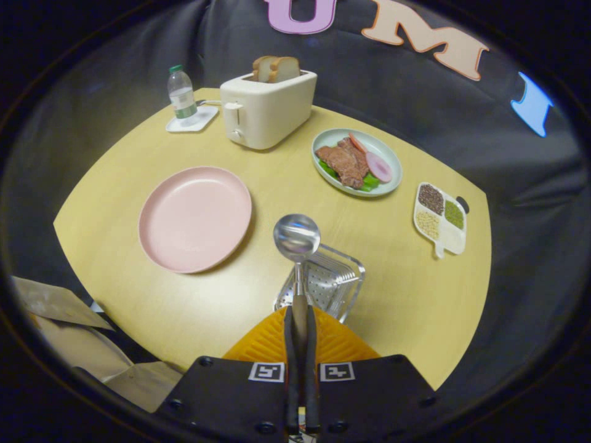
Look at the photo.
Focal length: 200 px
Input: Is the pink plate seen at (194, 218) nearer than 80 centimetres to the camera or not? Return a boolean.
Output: true
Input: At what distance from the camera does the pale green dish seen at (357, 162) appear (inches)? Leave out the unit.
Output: 15
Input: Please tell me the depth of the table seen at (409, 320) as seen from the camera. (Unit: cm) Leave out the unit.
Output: 28
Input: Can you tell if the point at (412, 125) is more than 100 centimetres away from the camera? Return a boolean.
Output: false
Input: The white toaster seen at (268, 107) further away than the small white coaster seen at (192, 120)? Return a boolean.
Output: false
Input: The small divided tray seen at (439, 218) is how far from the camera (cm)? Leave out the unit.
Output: 36
